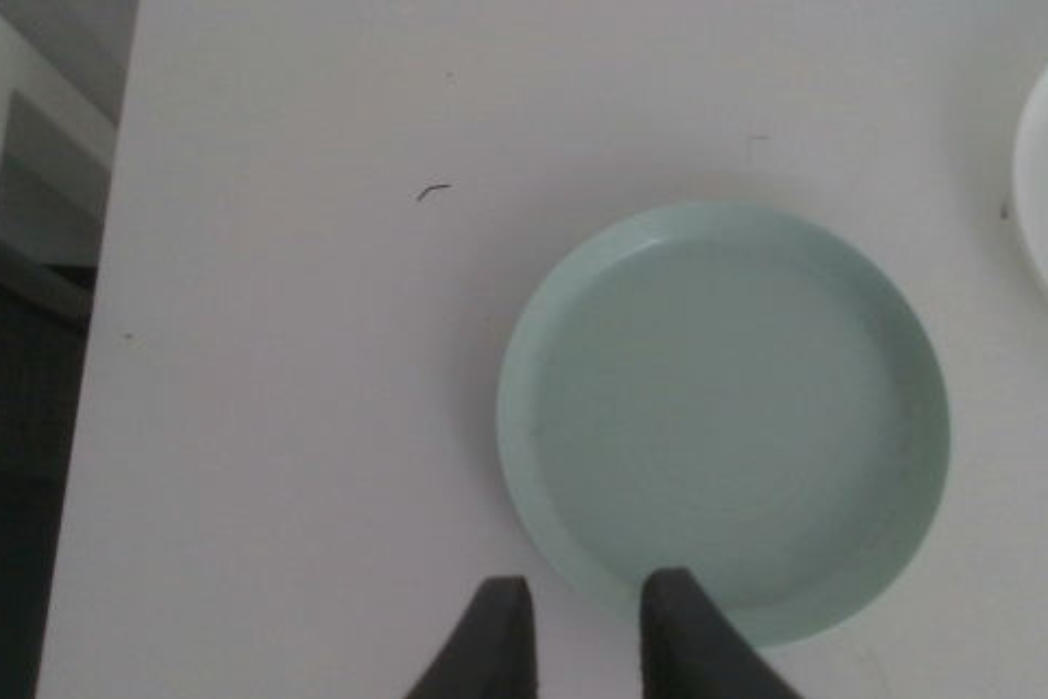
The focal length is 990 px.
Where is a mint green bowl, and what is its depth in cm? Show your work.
Position in the image: (722, 395)
Edges: (502, 381), (947, 458)
Apparent size = √((947 − 502)² + (458 − 381)²) = 452 px
Actual size ≈ 18.5 cm
Depth = focal length × actual size / apparent size = 990 × 18.5 / 452 = 40.5 cm
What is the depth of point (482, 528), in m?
0.417
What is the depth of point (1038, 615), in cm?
40.4
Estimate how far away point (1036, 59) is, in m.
0.463
